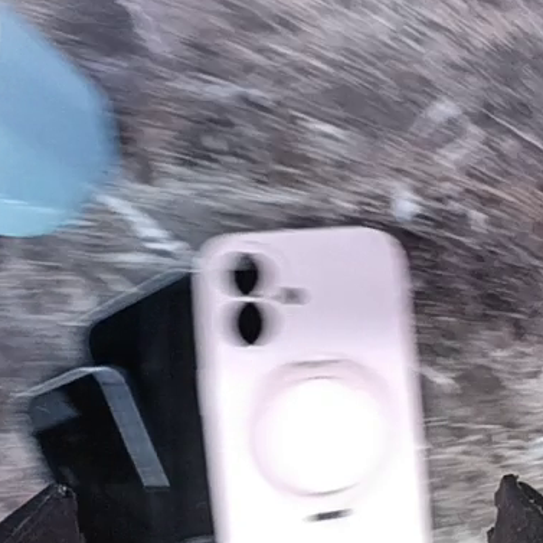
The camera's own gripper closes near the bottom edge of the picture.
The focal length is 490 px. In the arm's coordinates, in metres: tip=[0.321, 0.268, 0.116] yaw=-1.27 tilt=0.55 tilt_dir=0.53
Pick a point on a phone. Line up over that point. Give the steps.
Phone: at (308, 372)
Spot straight below the gripper: (317, 432)
Offset right in the image ~ -0.003 m
Offset up in the image ~ 0.022 m
Image right, in the arm's axes = (cos(yaw), sin(yaw)) = (cos(-1.27), sin(-1.27)) = (0.296, -0.955)
Image up, in the arm's axes = (-sin(yaw), cos(yaw)) = (0.955, 0.296)
Move = offset right * image right + offset up * image up = -0.003 * (0.296, -0.955) + 0.022 * (0.955, 0.296) = (0.020, 0.009) m
Target = tip + move = (0.321, 0.268) + (0.020, 0.009) = (0.341, 0.277) m
Length of the move = sqrt(0.020**2 + 0.009**2) = 0.022 m
Already lined up (within 0.02 m)? 0.022 >= 0.02, so no
